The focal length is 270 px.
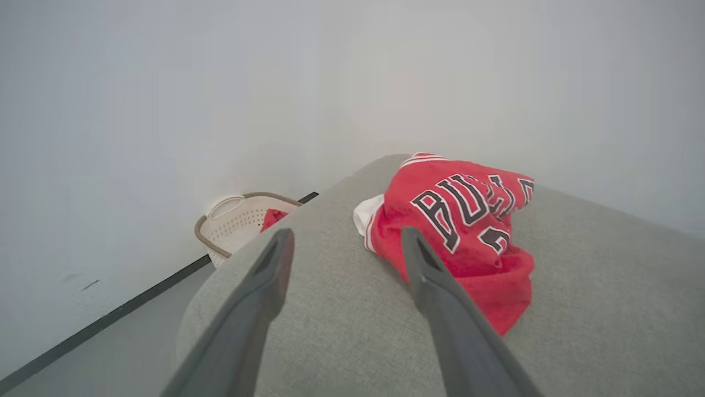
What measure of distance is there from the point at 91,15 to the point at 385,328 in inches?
24.21

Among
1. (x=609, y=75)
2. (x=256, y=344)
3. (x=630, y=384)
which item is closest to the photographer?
(x=256, y=344)

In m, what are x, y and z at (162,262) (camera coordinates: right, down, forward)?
(-0.468, 0.179, 0.664)

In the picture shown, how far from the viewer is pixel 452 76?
2.026 ft

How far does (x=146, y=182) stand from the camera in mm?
562

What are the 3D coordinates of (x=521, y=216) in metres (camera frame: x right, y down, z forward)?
(0.218, 0.033, 0.339)

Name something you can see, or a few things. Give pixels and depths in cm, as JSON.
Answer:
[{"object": "garment", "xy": [462, 220], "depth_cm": 23.8}]

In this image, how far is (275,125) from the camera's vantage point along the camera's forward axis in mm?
789

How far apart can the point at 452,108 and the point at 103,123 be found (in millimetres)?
713

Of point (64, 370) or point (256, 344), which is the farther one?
point (64, 370)

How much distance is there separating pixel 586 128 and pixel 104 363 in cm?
110.6

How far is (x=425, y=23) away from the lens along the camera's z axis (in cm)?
60.1

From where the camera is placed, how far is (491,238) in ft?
0.781

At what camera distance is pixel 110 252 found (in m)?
0.553

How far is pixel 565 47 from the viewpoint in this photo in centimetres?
49.5

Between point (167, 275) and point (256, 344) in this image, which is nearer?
point (256, 344)

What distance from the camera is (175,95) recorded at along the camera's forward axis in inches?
21.60

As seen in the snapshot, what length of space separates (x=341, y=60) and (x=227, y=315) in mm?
784
